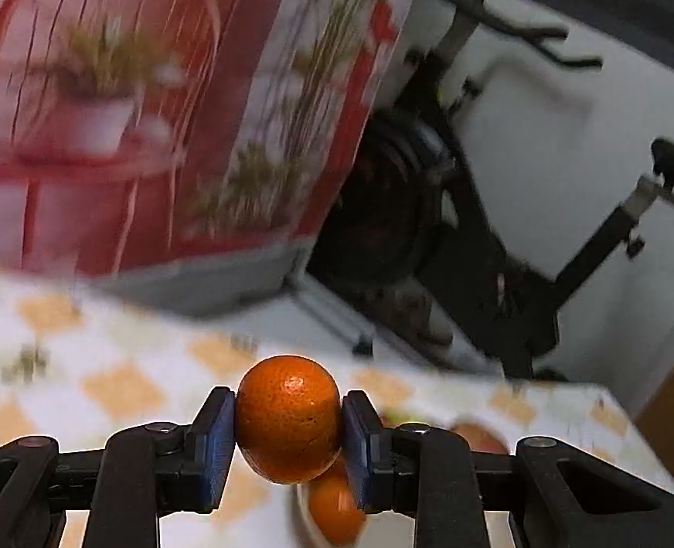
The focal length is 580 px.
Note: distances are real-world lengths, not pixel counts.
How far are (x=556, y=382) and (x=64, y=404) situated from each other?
1.369 meters

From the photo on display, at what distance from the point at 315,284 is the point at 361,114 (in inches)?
18.31

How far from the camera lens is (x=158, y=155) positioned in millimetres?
942

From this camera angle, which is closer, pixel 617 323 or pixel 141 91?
pixel 141 91

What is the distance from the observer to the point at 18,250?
2.663 feet

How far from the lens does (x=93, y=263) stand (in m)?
0.956

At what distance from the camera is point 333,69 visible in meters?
1.162

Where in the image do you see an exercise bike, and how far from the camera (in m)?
[519,311], 1.309 m

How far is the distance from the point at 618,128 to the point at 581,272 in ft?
1.430

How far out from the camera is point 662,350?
136.6 cm

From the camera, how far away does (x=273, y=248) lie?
1360 mm

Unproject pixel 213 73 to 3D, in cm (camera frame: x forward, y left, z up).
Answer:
(93.3, 20.7, 34.3)

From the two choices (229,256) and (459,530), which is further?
(229,256)

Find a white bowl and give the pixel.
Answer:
[309,532]

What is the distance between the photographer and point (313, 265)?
160.3 cm

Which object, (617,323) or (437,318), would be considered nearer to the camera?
(617,323)

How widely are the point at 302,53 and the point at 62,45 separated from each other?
50.6cm

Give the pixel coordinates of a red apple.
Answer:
[483,437]

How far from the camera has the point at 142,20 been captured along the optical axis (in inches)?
30.04

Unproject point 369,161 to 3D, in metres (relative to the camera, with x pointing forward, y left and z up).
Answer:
(1.445, -0.085, 0.284)
